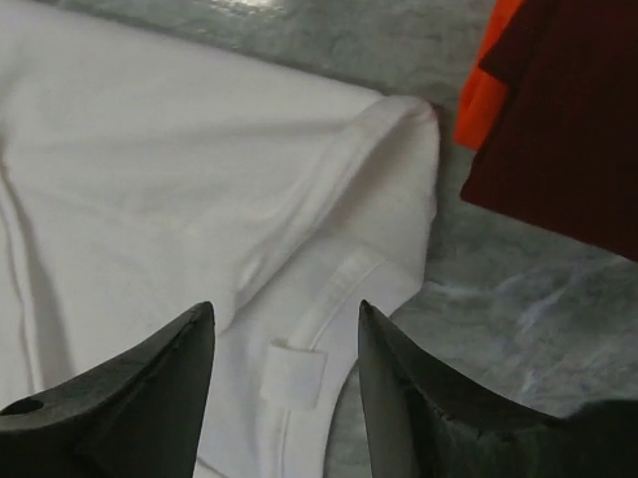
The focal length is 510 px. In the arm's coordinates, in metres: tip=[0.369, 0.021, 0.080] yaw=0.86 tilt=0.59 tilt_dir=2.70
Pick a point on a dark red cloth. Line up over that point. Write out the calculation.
Dark red cloth: pixel (593, 157)
Spot straight below the gripper: (316, 253)
Gap right in the image ~ 0.080 m
Gap up in the image ~ 0.046 m
Image right, in the arm's axes = (cos(yaw), sin(yaw)) = (cos(0.86), sin(0.86)) = (0.652, 0.758)
Image up, in the arm's axes = (-sin(yaw), cos(yaw)) = (-0.758, 0.652)
Move = gap right * image right + gap up * image up = 0.080 * (0.652, 0.758) + 0.046 * (-0.758, 0.652) = (0.017, 0.091) m
New position = tip + move = (0.369, 0.021) + (0.017, 0.091) = (0.386, 0.112) m
Distance to move = sqrt(0.017**2 + 0.091**2) = 0.093 m
Lined up to begin with (within 0.02 m)? 0.093 >= 0.02, so no
